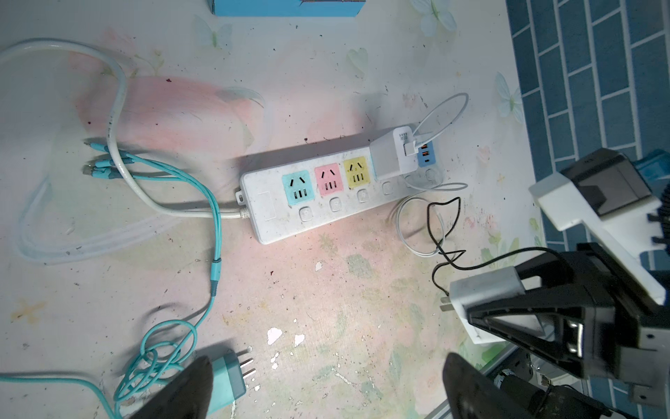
The depth of the power strip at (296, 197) is 27.5 cm.
With respect to the gripper tips, the lateral displacement of the power strip is 3.6 cm to the left.
